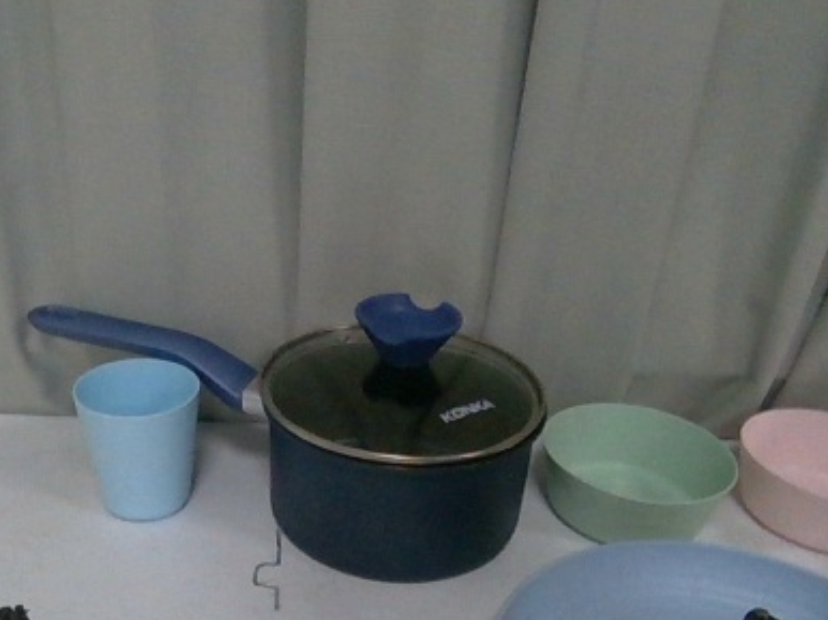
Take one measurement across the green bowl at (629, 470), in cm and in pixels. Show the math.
Actual size ~ 11.7 cm
Edges: (541, 473), (736, 473)
Apparent size = 736 - 541 = 195 px
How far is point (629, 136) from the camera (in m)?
0.50
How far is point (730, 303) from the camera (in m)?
0.57
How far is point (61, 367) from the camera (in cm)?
61.4
